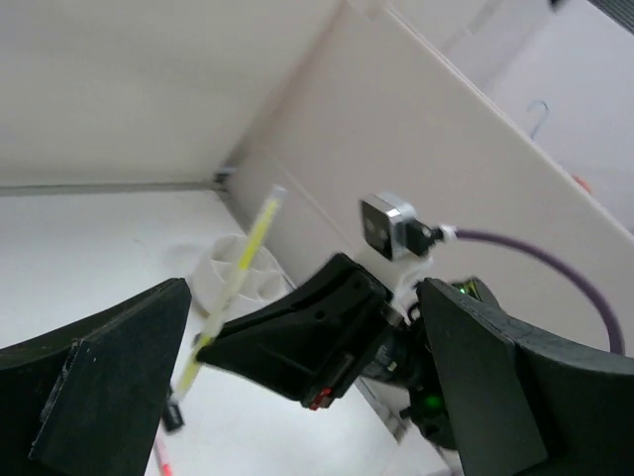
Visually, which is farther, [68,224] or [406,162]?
[406,162]

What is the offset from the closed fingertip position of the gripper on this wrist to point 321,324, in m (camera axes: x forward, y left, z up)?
(0.110, -0.007, -0.038)

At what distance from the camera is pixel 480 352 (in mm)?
97

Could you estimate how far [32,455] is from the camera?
0.072 m

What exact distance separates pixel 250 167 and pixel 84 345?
3.082 feet

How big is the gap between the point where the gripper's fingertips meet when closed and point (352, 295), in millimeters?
121

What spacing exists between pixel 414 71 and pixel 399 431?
0.720 meters

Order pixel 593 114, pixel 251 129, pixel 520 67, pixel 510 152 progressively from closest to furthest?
pixel 510 152, pixel 251 129, pixel 593 114, pixel 520 67

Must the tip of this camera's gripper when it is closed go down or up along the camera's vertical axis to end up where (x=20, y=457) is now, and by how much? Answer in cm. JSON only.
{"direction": "down", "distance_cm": 2.3}

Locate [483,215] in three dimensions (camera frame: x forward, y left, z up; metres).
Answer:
(0.705, -0.299, 0.051)

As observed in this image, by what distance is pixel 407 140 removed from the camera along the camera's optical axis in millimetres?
756

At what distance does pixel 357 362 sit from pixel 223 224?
26.09 inches

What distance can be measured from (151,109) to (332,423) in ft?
2.083

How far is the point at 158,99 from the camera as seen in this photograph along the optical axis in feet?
2.128

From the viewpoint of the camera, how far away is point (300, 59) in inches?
31.66

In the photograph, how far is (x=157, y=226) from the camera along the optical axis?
0.737m

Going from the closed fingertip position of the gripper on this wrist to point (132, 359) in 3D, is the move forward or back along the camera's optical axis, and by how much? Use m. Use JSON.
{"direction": "back", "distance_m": 0.044}

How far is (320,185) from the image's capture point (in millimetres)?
892

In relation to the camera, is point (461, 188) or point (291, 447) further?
point (461, 188)

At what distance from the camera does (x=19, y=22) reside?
0.438 meters

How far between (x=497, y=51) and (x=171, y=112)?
1446 mm

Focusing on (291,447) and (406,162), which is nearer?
(291,447)

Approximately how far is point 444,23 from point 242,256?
1.149 m

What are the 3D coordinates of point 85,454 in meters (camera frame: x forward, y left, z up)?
(0.085, 0.052, -0.047)

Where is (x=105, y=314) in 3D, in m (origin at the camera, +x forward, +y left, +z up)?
(0.104, 0.058, -0.019)

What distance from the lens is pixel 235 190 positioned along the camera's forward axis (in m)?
1.012

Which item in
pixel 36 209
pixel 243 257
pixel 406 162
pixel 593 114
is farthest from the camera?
pixel 593 114
